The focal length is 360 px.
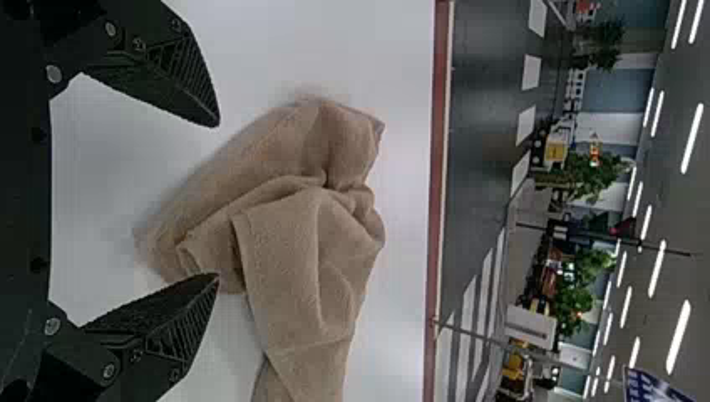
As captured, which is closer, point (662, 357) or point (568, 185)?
point (662, 357)

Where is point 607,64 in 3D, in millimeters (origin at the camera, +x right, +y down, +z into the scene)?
(8476, -4546, 12078)

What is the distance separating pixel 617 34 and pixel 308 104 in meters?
15.347

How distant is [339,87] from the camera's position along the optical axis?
38.2 cm

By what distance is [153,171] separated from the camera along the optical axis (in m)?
0.239

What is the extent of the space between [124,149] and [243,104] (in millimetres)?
95

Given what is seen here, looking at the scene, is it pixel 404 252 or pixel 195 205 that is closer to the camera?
pixel 195 205

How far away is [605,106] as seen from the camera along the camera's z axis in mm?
12572

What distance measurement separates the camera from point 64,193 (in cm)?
20.1

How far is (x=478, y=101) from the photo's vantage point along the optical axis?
3.872 meters

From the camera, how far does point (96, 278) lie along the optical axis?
22.2 centimetres

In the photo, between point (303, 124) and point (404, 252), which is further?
point (404, 252)

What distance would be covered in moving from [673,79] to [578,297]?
236.10 inches

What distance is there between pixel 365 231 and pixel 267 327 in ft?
0.437

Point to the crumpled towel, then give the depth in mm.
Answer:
(310, 243), 264 mm

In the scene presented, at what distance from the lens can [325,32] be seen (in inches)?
13.78

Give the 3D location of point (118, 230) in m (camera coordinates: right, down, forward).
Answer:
(-0.150, 0.020, 0.228)

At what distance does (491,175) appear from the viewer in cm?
492.7
